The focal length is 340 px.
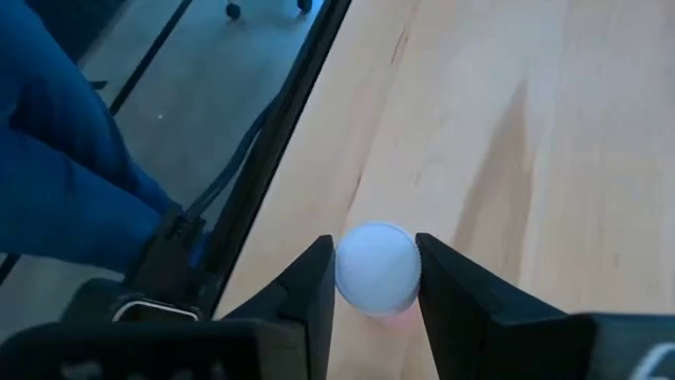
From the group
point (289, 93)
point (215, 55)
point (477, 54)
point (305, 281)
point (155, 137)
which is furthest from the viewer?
point (215, 55)

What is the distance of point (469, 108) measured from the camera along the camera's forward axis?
18.5cm

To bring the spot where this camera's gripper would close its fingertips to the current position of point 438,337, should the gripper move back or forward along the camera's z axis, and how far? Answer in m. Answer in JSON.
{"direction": "back", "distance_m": 0.027}

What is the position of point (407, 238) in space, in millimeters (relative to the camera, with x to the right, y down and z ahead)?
(19, 14, 100)

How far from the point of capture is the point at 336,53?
0.227 metres

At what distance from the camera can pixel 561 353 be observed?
0.043m

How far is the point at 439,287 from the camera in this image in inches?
3.18

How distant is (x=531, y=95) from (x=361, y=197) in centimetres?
10.5

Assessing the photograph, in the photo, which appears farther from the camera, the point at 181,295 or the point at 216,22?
the point at 216,22

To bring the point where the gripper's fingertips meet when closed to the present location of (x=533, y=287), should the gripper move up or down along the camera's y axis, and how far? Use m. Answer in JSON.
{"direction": "down", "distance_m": 0.022}

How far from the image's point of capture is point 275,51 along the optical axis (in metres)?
1.459

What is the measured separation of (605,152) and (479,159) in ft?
0.183

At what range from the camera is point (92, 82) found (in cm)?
169.2

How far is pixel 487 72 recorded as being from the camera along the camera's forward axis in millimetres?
192

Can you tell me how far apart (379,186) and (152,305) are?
114 millimetres

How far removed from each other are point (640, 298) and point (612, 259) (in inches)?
0.64

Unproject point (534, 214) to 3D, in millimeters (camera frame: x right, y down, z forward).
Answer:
(86, 11, 153)

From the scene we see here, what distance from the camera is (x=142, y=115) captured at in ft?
4.886

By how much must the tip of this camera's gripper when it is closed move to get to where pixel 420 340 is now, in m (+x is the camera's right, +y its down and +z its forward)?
(0.021, 0.044, 0.033)

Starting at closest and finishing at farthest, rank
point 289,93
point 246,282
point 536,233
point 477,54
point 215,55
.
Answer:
1. point 536,233
2. point 246,282
3. point 477,54
4. point 289,93
5. point 215,55

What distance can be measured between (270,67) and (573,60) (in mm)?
1387

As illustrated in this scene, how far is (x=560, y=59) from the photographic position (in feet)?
0.606

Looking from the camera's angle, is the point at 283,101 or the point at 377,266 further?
the point at 283,101

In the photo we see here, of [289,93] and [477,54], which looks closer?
[477,54]

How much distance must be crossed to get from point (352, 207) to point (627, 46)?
168 millimetres

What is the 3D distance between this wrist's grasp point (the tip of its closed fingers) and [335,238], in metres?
0.063

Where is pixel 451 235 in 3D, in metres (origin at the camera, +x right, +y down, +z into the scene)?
(0.050, 0.021, 0.157)
